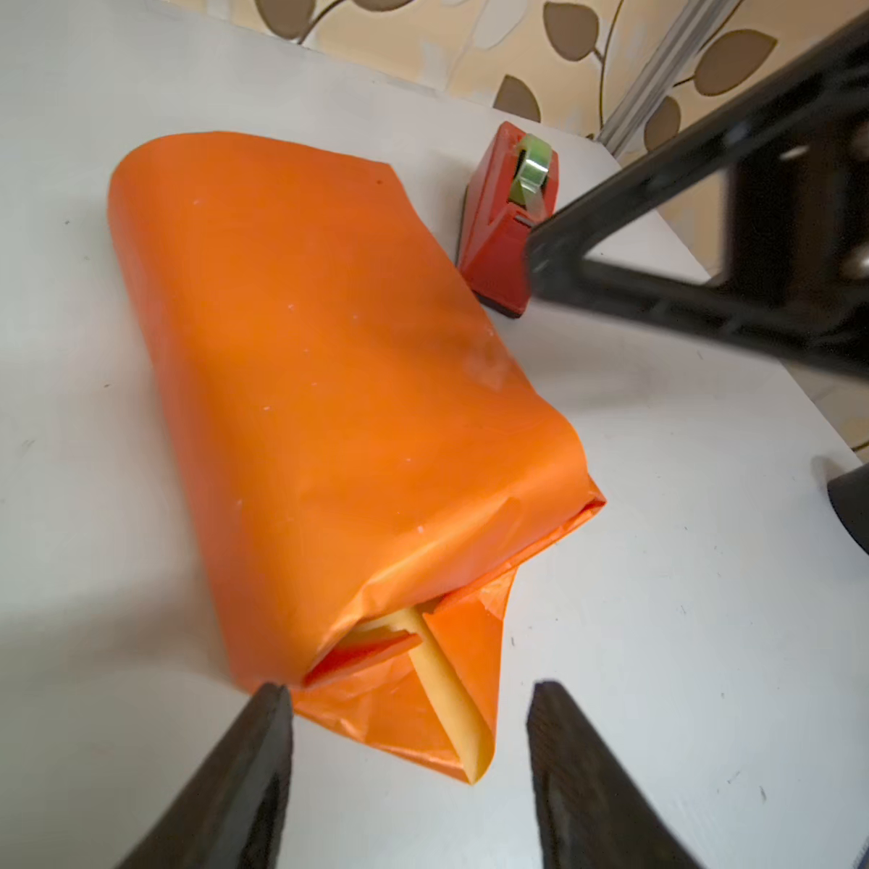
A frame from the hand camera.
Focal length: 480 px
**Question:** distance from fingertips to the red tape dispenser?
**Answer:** The fingertips are 38.1 cm from the red tape dispenser.

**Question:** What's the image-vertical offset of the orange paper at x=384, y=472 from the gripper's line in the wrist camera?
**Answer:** Offset is 0.7 cm up.

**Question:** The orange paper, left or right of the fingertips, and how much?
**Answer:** Probably 0.8 cm to the left.

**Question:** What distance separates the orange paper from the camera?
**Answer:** It's roughly 15.7 cm from the lens.

